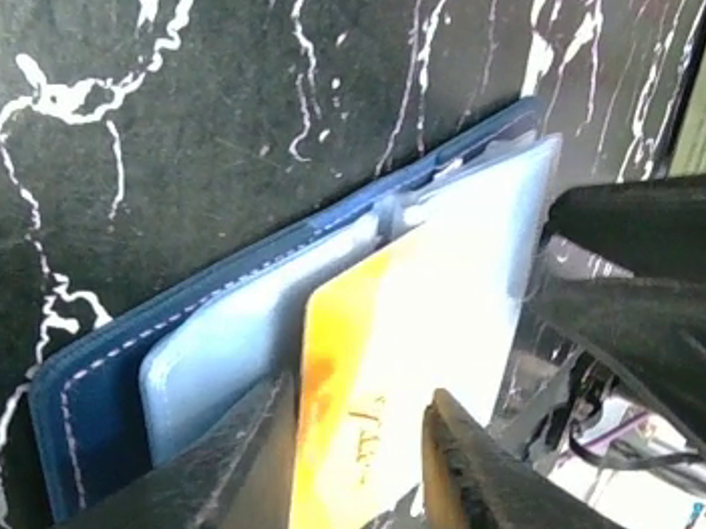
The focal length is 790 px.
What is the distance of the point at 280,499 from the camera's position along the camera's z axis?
14.5cm

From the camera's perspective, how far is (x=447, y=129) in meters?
0.181

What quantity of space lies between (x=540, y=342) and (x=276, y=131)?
0.251 meters

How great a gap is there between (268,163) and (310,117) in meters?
0.011

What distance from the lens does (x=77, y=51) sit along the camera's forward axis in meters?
0.091

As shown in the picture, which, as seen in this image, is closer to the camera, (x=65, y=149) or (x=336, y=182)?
(x=65, y=149)

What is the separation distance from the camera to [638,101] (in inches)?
12.58

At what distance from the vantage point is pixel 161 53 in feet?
0.333

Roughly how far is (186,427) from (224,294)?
0.023 m

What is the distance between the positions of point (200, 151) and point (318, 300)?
3.9 centimetres

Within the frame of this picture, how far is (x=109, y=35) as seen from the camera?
9.4 cm

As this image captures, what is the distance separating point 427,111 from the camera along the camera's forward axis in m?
0.169

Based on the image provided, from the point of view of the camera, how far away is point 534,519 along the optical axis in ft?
0.295

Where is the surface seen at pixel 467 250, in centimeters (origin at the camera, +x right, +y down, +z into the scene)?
(2.8, -0.3, 19.1)

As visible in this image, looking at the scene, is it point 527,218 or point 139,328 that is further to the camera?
point 527,218

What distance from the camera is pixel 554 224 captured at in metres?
0.229

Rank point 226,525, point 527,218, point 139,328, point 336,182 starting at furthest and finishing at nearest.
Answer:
point 527,218 → point 336,182 → point 139,328 → point 226,525

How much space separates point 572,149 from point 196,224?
18.3 centimetres

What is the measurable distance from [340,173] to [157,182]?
1.86 inches

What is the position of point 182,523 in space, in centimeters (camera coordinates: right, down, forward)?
(-1.9, 3.0, 8.9)

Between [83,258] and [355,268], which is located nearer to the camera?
[83,258]

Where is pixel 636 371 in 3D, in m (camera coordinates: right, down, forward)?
(0.077, 0.029, 0.213)

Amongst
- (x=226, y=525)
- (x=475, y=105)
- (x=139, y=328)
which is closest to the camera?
(x=226, y=525)
